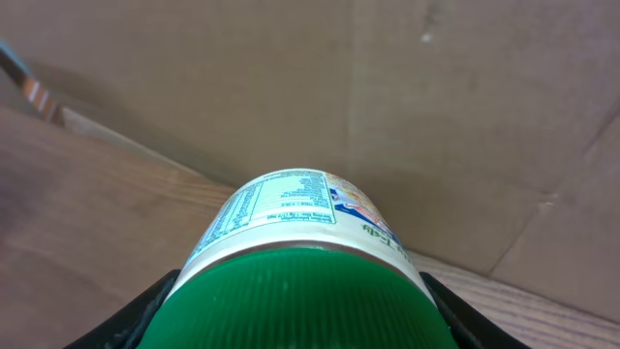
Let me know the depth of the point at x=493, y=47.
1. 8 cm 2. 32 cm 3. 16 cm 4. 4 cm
3
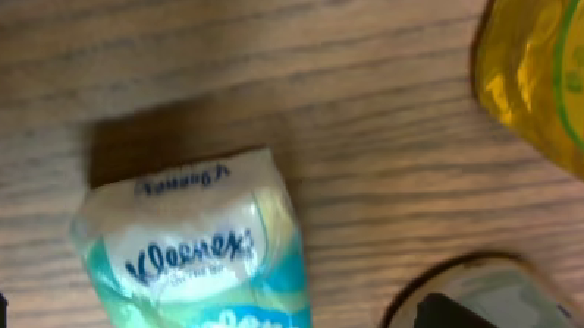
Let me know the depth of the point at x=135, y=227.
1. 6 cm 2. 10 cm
2
